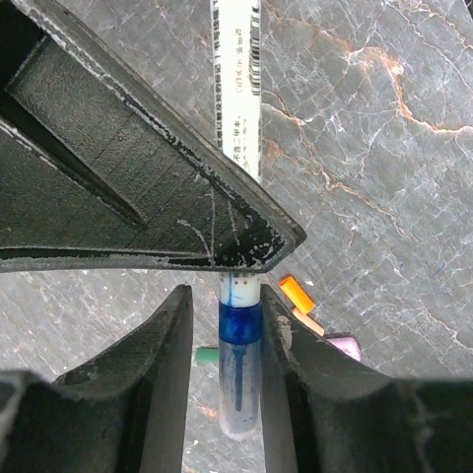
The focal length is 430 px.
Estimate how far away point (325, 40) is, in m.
0.258
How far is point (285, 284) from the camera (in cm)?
33.2
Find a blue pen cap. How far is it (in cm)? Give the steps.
Location: (240, 319)
Edges: (240, 307), (240, 344)
Size in pixels = 344 - 307 = 37 px
True size ≈ 1.1 cm
Distance from the camera = focal length · true size / size in pixels = 430 · 1.1 / 37 = 12.8 cm
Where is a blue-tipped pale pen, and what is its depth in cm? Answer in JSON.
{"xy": [237, 89], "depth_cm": 10.1}
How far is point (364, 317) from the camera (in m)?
0.327
